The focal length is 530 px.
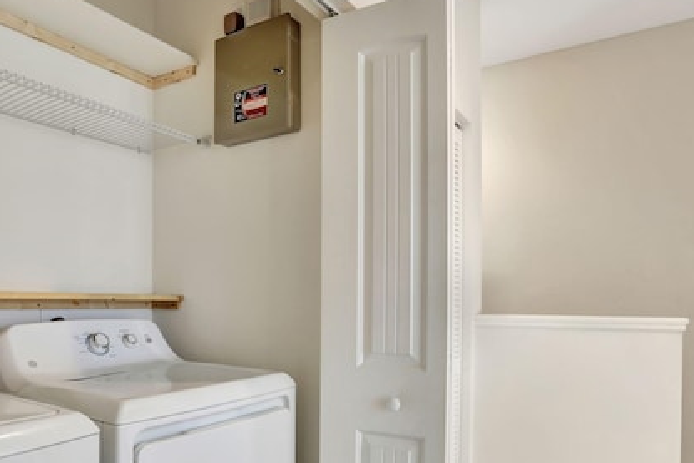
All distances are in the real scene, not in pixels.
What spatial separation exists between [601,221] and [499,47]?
1.31 m

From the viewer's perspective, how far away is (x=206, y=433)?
51.6 inches

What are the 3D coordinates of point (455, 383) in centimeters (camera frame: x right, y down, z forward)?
(53, 76, 265)

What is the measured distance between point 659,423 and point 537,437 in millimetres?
505

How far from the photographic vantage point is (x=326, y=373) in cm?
161

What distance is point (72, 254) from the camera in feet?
6.18

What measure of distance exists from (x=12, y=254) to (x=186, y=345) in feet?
2.35

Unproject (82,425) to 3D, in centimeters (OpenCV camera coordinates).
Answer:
(-58, 42, 108)

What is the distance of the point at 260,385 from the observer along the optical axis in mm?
1541

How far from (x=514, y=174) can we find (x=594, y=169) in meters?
0.49

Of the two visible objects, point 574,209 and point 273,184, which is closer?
point 273,184

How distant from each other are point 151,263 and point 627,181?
291 cm

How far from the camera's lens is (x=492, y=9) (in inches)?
129

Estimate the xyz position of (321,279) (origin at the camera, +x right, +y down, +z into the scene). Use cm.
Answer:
(-8, 15, 166)

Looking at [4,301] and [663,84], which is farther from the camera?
[663,84]

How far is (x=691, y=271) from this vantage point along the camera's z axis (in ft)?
11.0

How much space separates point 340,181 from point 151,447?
0.92 metres

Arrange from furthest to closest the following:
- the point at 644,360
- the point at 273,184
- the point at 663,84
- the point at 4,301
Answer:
the point at 663,84 > the point at 644,360 > the point at 273,184 > the point at 4,301

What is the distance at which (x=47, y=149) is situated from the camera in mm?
1840

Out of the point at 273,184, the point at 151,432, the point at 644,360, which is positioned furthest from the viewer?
the point at 644,360

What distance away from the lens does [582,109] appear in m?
3.70

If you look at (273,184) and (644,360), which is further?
(644,360)

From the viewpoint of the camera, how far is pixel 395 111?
159cm
